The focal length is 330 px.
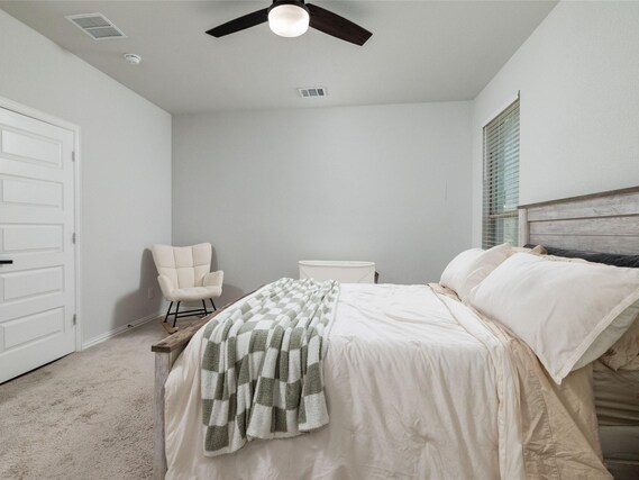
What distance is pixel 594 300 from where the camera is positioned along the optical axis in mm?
1124

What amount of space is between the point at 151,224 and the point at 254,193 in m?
1.33

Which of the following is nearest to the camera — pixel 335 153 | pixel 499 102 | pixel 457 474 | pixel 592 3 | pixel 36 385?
pixel 457 474

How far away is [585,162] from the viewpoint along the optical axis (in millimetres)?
1965

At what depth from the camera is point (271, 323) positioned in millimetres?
1458

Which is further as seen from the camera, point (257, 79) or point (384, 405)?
point (257, 79)

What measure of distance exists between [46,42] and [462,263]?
3731 millimetres

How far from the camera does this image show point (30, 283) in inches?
99.7

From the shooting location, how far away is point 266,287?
2.31 meters

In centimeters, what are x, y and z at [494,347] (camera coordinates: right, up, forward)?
(67, -41, 125)

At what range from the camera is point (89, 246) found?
308cm

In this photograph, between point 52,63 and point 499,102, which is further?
point 499,102

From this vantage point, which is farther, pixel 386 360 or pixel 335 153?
pixel 335 153

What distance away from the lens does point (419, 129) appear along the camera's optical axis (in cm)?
401

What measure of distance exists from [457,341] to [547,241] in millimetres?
1395

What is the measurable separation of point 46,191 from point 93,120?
90 cm

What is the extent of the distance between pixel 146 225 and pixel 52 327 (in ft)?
4.96

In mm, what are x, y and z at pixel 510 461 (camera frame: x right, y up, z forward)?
(660, -766, 1137)

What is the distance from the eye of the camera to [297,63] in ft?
9.96

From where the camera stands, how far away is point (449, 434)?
4.03 ft

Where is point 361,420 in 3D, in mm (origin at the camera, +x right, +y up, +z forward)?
(162, -707, 1273)

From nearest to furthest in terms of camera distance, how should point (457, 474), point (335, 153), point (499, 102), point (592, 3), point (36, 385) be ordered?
point (457, 474)
point (592, 3)
point (36, 385)
point (499, 102)
point (335, 153)

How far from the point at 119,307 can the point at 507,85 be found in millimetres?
4462
